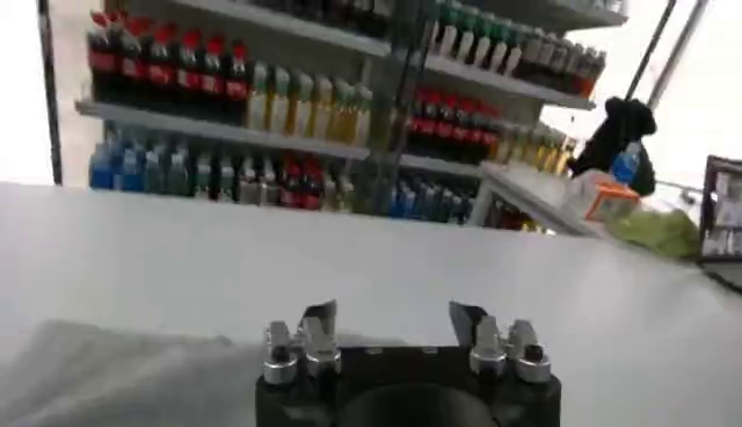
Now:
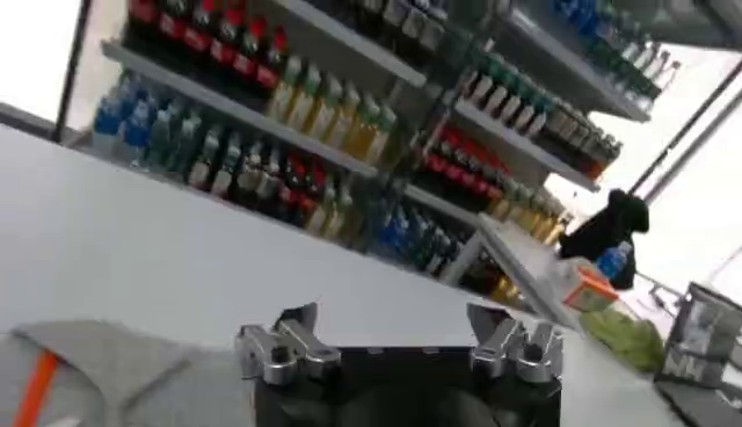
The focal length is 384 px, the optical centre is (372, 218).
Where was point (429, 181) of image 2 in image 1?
[422, 146]
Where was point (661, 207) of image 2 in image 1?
[665, 108]
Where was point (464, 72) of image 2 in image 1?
[425, 29]
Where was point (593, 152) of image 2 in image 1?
[578, 70]
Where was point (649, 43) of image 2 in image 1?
out of view
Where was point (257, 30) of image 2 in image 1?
[217, 48]
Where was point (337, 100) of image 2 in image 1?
[311, 92]
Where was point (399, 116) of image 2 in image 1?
[374, 90]
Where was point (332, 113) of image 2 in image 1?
[309, 106]
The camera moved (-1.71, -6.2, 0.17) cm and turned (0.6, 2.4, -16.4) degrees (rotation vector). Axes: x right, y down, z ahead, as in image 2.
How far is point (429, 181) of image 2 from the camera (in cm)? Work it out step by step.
In image 1: (422, 146)
Lens distortion: small
Corrected for the turn = (422, 146) rotated by (-0.6, -2.4, 16.4) degrees = (423, 165)
Parallax in y = 165 - 181 = -16 px
Pixels from centre = 165 - 218 = -53 px
Depth = (focal length * move down - pixels from centre * move ahead) / parallax = (384 * (-6.2) - (-53) * 0.17) / (-16) = (-2380.8 - (-9.01)) / (-16) = -2371.79 / (-16) = 148.2 cm
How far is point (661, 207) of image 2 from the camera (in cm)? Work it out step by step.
In image 1: (665, 108)
Lens distortion: small
Corrected for the turn = (665, 108) rotated by (-0.6, -2.4, 16.4) degrees = (658, 198)
Parallax in y = 198 - 207 = -9 px, too small to triangulate
Depth ≈ 258.0 cm
